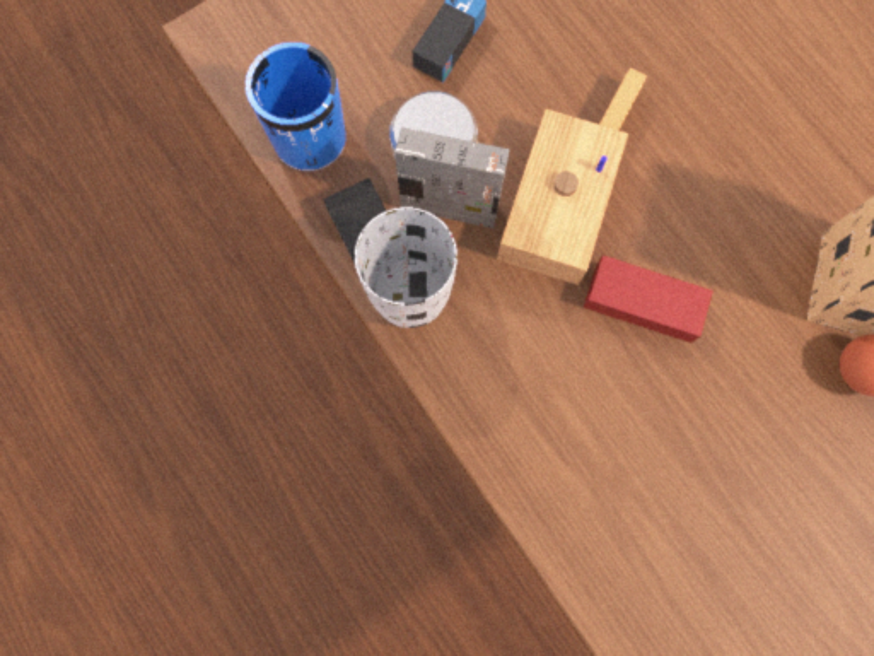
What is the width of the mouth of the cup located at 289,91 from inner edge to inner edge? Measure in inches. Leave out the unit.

3

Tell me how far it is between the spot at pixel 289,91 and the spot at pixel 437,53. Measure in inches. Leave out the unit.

6

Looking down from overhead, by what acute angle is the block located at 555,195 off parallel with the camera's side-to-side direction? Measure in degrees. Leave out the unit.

71

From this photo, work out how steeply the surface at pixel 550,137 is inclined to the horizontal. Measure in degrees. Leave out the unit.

0

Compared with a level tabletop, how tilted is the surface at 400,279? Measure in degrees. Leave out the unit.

0

